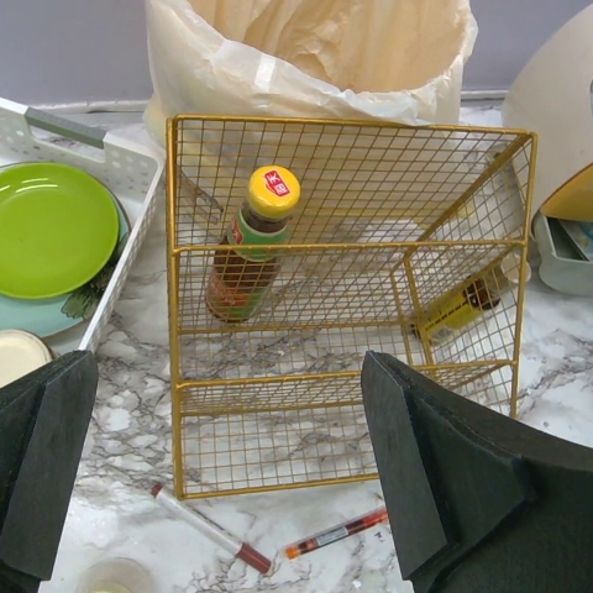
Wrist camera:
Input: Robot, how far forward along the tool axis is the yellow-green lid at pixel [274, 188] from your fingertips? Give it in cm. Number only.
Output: 16.5
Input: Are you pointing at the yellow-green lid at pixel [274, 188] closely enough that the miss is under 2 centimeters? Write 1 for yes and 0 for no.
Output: 0
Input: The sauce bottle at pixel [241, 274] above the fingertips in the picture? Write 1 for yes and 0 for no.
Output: 1
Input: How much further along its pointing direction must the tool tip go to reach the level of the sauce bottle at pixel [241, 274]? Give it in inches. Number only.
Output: 5.9
